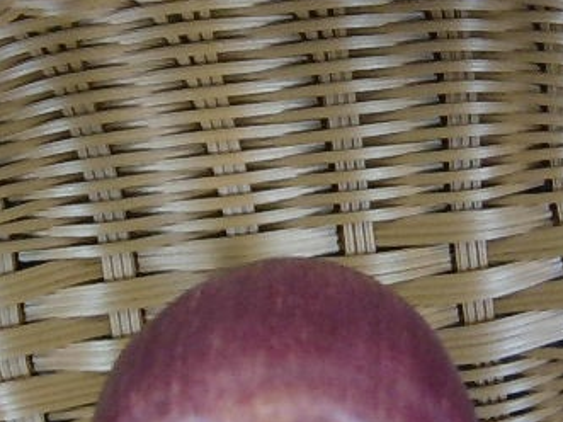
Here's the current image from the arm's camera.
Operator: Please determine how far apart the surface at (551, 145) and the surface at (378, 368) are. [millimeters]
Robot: 116
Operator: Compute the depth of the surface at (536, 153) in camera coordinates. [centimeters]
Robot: 21.7
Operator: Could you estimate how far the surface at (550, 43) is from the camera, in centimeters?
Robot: 21.4
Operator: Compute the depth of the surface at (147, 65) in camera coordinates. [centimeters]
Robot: 20.0
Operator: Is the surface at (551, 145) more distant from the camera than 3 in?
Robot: Yes.
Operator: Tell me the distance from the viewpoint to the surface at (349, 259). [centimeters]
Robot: 21.4
